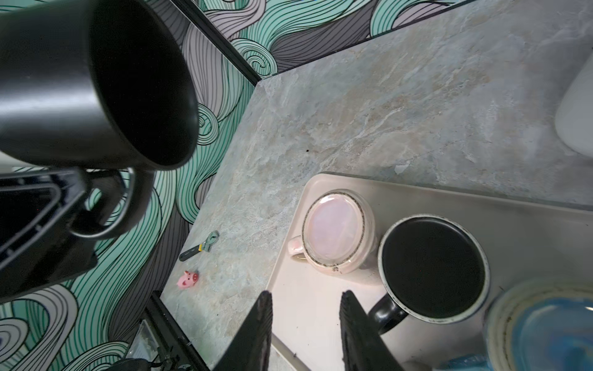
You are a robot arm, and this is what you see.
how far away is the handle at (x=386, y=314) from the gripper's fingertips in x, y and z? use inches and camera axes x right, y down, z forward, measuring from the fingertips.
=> 3.0, 2.4, 3.8
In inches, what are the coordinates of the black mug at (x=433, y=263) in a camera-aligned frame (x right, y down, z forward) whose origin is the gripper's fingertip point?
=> 4.3, 0.4, 3.1
